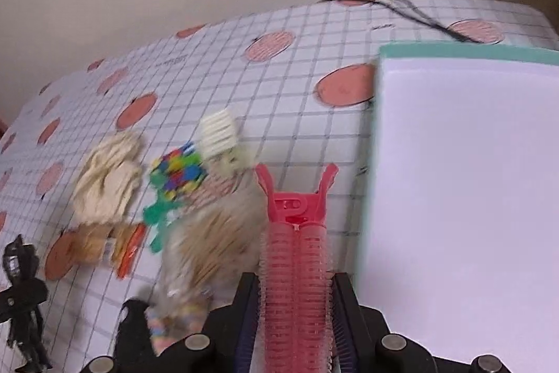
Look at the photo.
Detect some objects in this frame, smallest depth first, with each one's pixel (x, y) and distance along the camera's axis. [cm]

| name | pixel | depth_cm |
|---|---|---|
| bag of wooden sticks | [206, 251] | 20.6 |
| white plastic comb | [217, 132] | 24.5 |
| green plastic toy | [154, 215] | 26.5 |
| beige cloth | [111, 173] | 29.1 |

